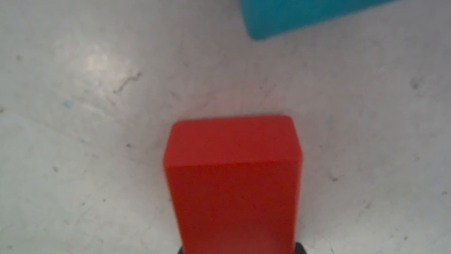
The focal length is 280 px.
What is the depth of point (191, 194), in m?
0.06
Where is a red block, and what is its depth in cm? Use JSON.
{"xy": [233, 161], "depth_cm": 5.7}
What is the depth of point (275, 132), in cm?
6.3
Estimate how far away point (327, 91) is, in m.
0.07
